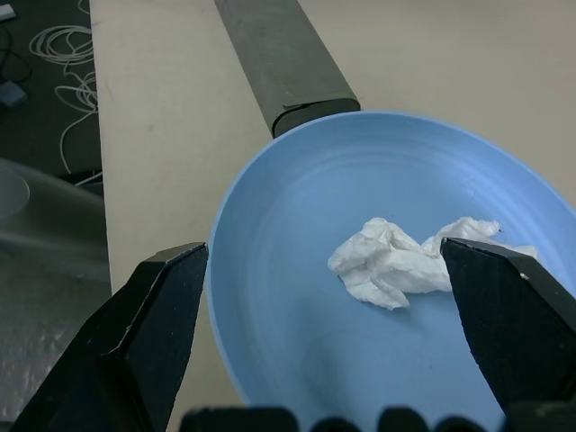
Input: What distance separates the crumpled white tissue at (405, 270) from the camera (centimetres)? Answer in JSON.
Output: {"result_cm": 15.2}
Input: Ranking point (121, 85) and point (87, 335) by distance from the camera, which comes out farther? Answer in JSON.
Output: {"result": "point (121, 85)"}
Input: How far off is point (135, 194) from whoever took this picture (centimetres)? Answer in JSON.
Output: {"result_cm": 19.6}
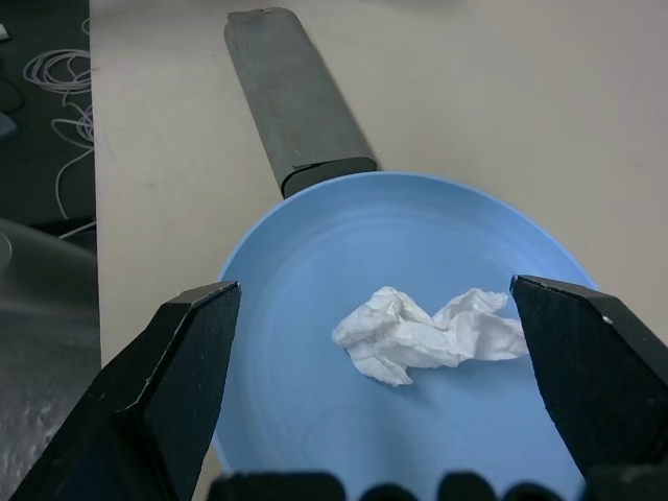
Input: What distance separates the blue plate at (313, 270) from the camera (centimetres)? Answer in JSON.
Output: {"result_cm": 20.3}
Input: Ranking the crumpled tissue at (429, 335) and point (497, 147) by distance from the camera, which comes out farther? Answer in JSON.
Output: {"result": "point (497, 147)"}
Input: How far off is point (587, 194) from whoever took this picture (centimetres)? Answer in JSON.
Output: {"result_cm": 26.2}
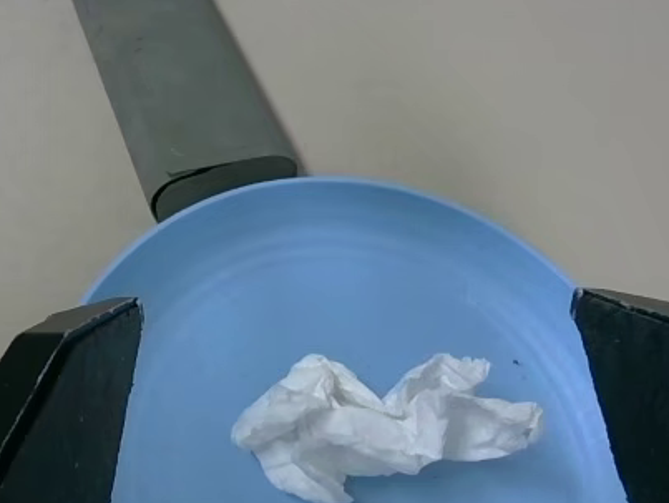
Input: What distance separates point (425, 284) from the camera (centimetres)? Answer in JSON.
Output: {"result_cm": 23.3}
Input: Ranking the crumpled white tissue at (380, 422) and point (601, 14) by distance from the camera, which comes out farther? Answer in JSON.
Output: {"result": "point (601, 14)"}
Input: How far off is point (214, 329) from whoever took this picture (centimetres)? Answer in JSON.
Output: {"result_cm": 20.5}
